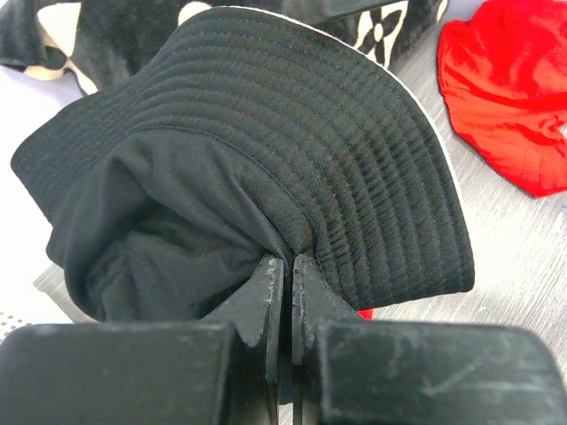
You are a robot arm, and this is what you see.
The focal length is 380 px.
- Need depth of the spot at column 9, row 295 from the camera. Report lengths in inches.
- 18.4 in
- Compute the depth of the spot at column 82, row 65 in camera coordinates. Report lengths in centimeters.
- 42.3 cm
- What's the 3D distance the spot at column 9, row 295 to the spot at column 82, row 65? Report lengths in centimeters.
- 28.9 cm
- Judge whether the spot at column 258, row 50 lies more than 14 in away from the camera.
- Nope
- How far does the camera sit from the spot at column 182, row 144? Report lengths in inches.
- 5.7 in
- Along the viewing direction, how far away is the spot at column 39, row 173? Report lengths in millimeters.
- 177 mm
